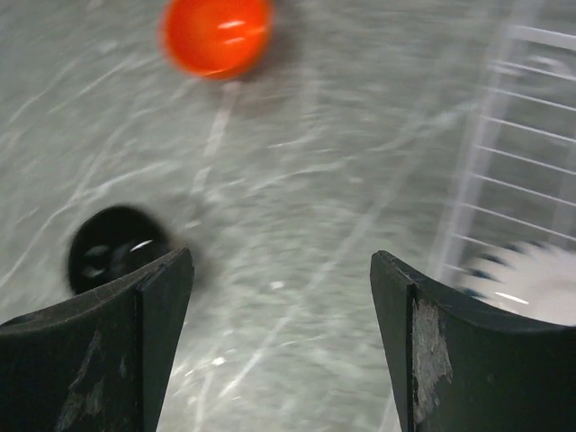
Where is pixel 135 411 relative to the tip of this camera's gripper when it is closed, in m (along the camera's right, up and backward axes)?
(-0.039, -0.035, 0.057)

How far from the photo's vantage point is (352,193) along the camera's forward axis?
0.356m

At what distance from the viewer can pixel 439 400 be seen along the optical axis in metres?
0.083

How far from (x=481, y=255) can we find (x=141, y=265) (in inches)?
13.27

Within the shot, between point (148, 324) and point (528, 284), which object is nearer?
point (148, 324)

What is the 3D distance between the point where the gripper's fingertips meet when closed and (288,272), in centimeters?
20.8

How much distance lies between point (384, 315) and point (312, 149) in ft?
0.865

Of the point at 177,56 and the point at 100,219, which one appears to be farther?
the point at 177,56

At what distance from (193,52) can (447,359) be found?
0.389 m

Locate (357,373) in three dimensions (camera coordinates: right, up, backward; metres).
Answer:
(0.058, -0.149, -0.326)

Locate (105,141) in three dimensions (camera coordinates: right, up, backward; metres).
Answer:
(-0.224, 0.085, -0.416)

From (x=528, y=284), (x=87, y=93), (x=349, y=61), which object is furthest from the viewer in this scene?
(x=87, y=93)

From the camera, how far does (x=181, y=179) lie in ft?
1.281

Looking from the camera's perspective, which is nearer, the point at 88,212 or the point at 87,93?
the point at 88,212

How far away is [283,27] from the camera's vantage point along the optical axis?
401 millimetres

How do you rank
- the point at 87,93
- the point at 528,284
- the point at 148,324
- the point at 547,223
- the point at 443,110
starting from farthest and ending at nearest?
the point at 87,93, the point at 443,110, the point at 547,223, the point at 528,284, the point at 148,324

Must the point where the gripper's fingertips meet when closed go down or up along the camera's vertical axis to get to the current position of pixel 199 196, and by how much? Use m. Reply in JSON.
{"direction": "up", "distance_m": 0.035}

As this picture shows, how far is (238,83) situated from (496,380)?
39.3 cm

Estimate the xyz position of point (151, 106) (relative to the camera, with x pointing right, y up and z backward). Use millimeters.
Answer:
(-168, 125, -413)

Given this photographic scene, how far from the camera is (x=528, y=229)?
32.3 centimetres

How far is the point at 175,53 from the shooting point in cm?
36.0

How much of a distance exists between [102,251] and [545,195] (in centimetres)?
43.2

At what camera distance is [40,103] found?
442mm

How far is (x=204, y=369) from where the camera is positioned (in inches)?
13.82

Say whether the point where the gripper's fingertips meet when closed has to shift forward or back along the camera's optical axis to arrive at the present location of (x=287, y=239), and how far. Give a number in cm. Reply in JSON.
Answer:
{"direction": "forward", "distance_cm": 21.0}

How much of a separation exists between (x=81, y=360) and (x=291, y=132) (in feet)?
1.093

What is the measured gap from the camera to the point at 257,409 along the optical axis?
13.22 inches
